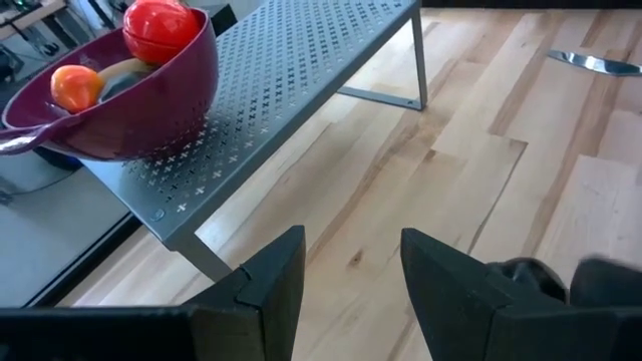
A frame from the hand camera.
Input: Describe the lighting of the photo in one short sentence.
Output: The scene is brightly lit, and the wooden surface shows up clearly.
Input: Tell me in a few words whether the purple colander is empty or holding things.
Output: Holding several things
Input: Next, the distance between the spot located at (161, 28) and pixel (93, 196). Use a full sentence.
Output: The actual distance between the spot located at (161, 28) and pixel (93, 196) is close to 93.7 inches.
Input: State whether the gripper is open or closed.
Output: The gripper is open, with a gap between its two black fingers.
